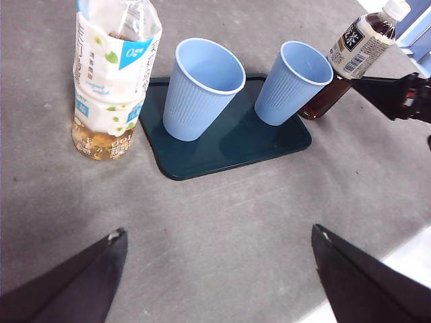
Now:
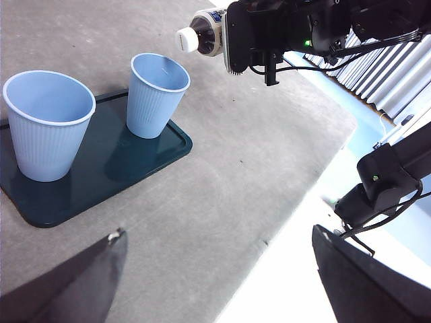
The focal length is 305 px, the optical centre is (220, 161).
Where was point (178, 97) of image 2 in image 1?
[315, 91]
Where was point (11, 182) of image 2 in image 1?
[155, 132]
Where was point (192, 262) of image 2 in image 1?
[288, 255]
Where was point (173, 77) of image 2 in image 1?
[315, 69]
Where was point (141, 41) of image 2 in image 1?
[282, 30]
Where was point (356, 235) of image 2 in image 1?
out of view
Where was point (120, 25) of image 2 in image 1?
[266, 12]
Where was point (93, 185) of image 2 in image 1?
[216, 154]
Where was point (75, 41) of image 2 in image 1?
[225, 20]
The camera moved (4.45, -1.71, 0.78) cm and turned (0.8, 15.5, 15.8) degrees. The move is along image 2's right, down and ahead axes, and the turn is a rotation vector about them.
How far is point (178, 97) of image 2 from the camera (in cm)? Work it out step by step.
Match in image 1: (315, 91)
Lens distortion: small
With the camera's turn undone = (315, 91) rotated by (-0.8, -15.5, -15.8) degrees = (210, 87)
Shift in x = 210 - 178 = 32 px
Pixels from centre = 210 - 220 = -10 px
Depth = (focal length * move right - pixels from centre * move ahead) / shift = (305 * 4.45 - (-10) * 0.78) / 32 = (1357.25 - (-7.8)) / 32 = 1365.05 / 32 = 42.7 cm
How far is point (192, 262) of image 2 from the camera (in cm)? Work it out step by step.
Match in image 1: (288, 255)
Lens distortion: small
With the camera's turn undone = (288, 255) rotated by (-0.8, -15.5, -15.8) degrees = (228, 246)
Shift in x = 228 - 192 = 36 px
Pixels from centre = 228 - 220 = 8 px
Depth = (focal length * move right - pixels from centre * move ahead) / shift = (305 * 4.45 - 8 * 0.78) / 36 = (1357.25 - 6.24) / 36 = 1351.01 / 36 = 37.5 cm
